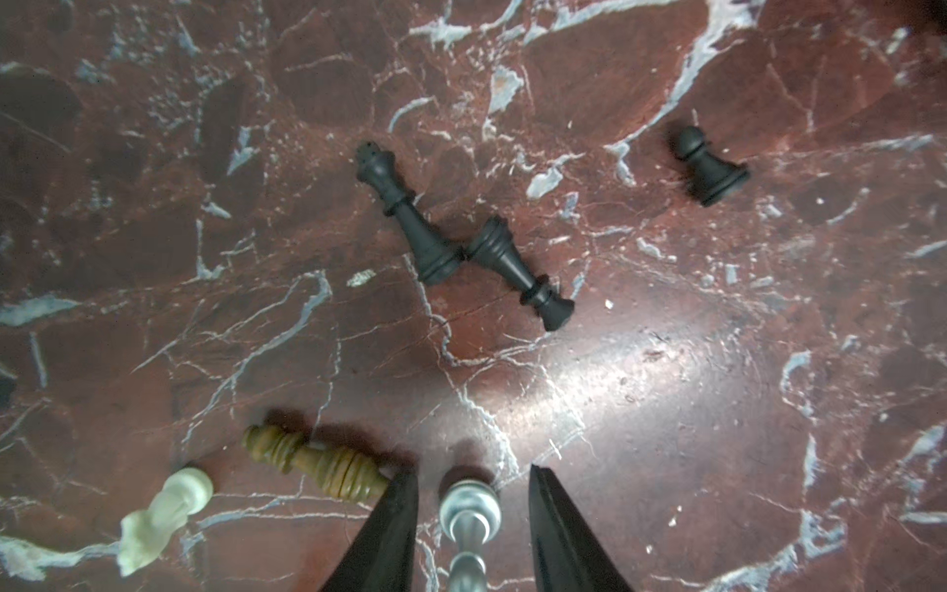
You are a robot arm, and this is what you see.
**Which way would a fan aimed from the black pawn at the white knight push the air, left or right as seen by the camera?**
Left.

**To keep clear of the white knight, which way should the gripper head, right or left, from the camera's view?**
Right.

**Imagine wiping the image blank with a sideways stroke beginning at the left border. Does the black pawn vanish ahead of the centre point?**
No.

